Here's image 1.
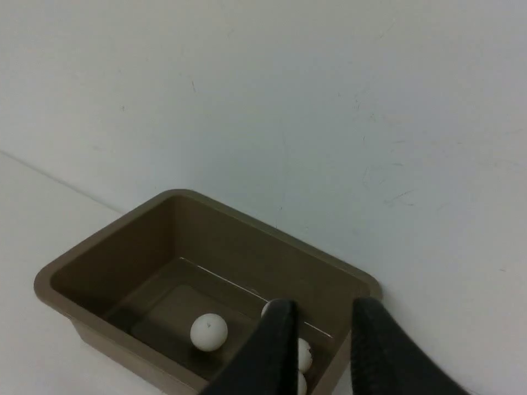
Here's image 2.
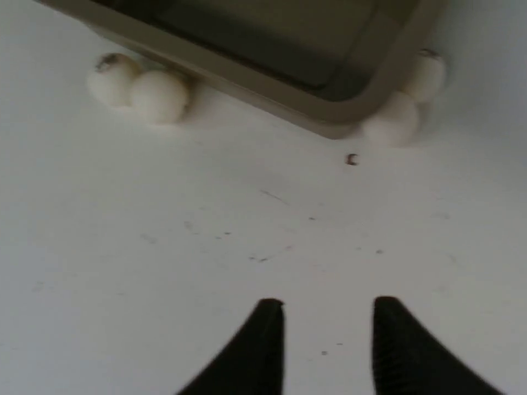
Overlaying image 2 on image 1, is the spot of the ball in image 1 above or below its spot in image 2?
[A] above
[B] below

[B] below

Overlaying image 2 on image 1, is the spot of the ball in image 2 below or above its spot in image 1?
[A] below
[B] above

[B] above

